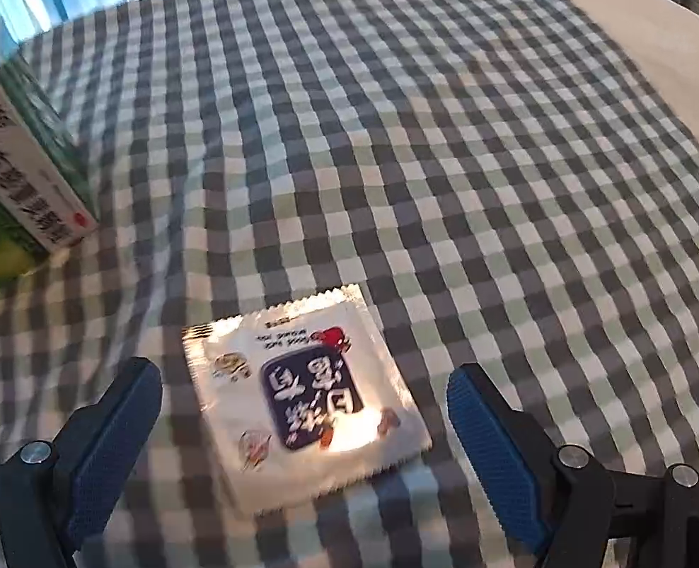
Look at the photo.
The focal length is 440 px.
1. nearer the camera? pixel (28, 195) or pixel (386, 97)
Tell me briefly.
I'd say pixel (28, 195).
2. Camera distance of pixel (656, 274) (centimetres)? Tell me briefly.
Looks like 15.9cm.
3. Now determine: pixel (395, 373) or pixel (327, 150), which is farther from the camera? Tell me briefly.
My answer is pixel (327, 150).
